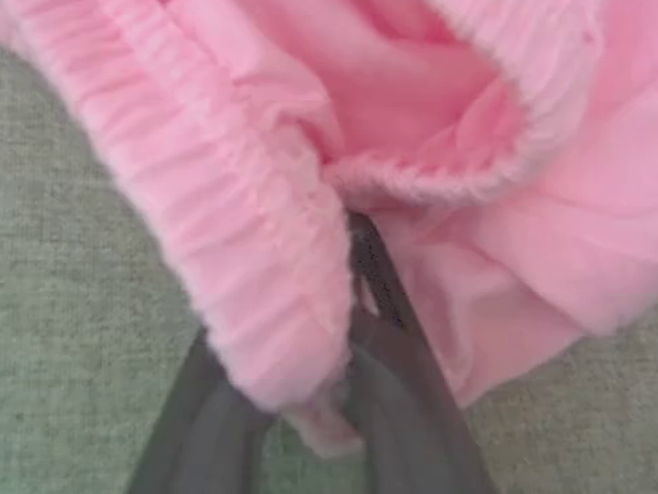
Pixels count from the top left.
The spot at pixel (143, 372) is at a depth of 0.097 m.
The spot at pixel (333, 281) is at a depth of 0.075 m.
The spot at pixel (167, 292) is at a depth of 0.100 m.
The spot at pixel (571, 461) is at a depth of 0.108 m.
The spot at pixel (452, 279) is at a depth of 0.094 m.
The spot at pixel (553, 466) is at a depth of 0.107 m.
